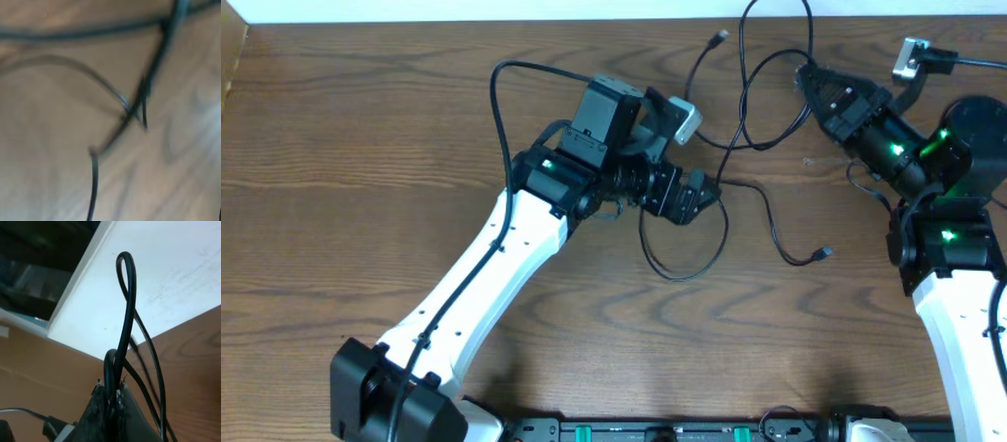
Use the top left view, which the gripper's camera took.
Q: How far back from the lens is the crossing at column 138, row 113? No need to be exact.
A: 39 centimetres
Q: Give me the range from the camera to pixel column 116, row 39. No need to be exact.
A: 40 centimetres
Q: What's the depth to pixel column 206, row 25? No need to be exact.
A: 50 centimetres
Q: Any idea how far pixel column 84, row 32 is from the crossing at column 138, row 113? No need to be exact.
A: 12 centimetres
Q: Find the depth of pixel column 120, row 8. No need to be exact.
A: 42 centimetres
